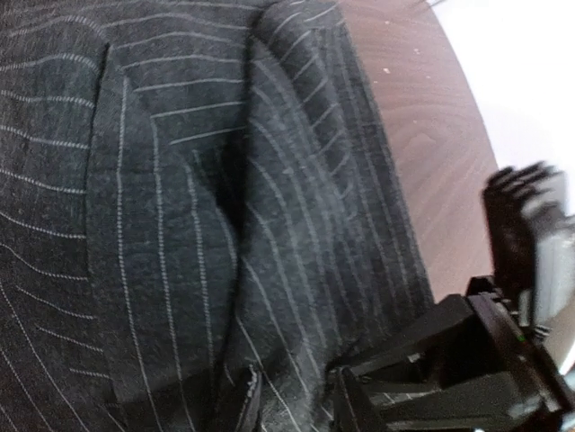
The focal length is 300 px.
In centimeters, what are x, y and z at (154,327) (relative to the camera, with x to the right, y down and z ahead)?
(-4.5, 3.2, 8.6)

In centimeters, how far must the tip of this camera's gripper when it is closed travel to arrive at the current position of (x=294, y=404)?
2.1

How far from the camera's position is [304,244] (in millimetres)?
121

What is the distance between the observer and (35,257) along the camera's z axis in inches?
2.64

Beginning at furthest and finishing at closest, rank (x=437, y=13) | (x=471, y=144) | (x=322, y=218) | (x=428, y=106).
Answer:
(x=437, y=13) > (x=471, y=144) > (x=428, y=106) > (x=322, y=218)

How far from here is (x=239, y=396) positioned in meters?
0.073

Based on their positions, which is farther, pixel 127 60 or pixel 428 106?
pixel 428 106

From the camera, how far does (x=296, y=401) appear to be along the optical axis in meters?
0.105

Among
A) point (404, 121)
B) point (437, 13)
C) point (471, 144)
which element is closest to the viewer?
point (404, 121)

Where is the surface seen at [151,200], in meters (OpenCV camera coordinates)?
(-0.048, -0.008, 0.093)

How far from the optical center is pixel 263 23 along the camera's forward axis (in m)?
0.131

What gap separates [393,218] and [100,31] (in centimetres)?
17.0

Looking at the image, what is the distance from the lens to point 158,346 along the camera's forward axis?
0.085 meters

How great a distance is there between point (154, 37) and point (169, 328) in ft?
0.361

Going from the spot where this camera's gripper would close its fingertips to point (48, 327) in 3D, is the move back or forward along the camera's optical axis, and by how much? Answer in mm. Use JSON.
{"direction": "back", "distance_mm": 27}

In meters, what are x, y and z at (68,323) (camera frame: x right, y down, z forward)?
(-0.068, 0.030, 0.070)

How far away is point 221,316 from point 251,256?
0.079 feet

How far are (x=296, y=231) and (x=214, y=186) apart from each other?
0.118 ft

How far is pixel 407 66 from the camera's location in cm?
26.8

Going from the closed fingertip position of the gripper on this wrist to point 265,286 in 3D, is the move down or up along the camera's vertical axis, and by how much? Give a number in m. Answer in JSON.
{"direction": "up", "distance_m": 0.031}

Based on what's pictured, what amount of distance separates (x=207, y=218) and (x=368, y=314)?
9.5 centimetres

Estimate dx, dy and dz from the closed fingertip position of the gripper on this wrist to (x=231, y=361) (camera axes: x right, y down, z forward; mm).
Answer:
(-23, -6, 4)

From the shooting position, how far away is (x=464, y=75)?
43.3 centimetres

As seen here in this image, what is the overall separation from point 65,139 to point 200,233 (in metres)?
0.057

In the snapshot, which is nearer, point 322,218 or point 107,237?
point 107,237

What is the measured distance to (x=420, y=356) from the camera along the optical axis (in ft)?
0.512

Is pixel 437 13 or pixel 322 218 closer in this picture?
pixel 322 218
